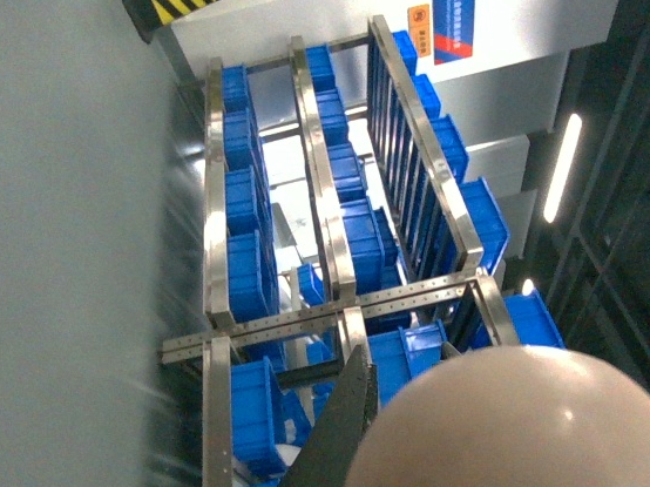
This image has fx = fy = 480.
How far away from the viewer does the spot at column 449, row 384 sit? Reply in plain English. -> The spot at column 449, row 384 sits 7.9 cm from the camera.
Measure the spot at column 460, row 292 to the spot at column 338, row 441, straight line. Reply in plain English. -> The direct distance between the spot at column 460, row 292 and the spot at column 338, row 441 works out to 199.7 cm.
The spot at column 350, row 396 is how far from the spot at column 345, row 419? Reply in plain English. -> From the spot at column 345, row 419 to the spot at column 350, row 396 it is 0.6 cm.
